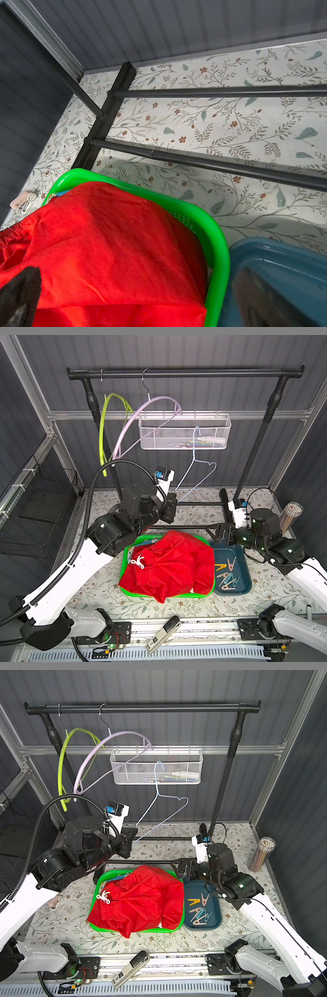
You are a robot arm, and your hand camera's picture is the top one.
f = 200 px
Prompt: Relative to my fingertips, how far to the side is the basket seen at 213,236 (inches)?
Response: 3.6 inches right.

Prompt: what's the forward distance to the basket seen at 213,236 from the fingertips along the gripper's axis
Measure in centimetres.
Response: 12.6 centimetres.

